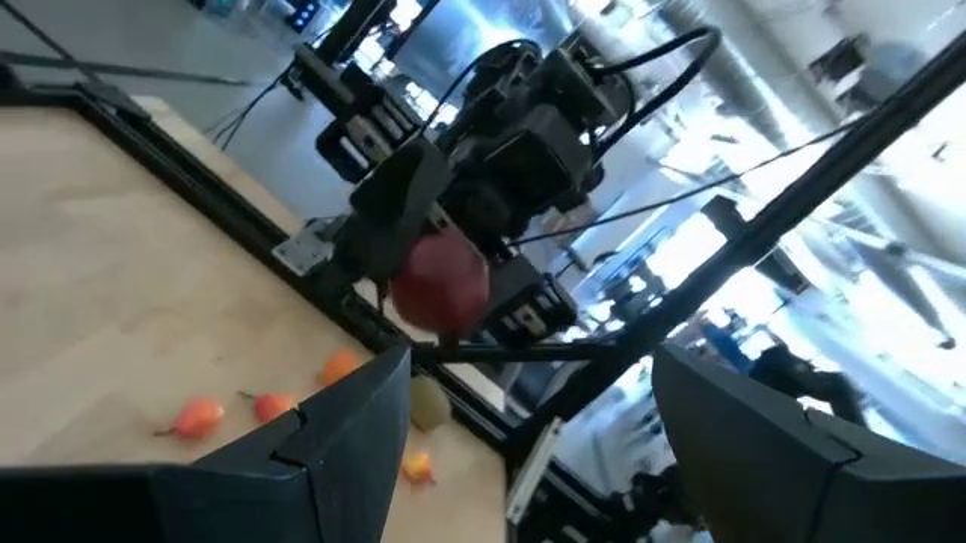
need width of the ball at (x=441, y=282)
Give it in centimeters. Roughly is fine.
Roughly 5 centimeters.
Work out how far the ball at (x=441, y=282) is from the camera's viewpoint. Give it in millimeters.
Roughly 217 millimeters.
